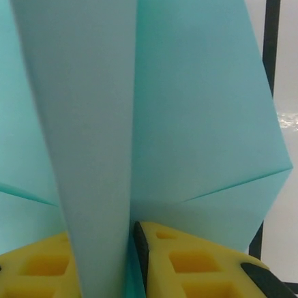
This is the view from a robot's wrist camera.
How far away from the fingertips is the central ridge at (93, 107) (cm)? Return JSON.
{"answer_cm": 5.4}
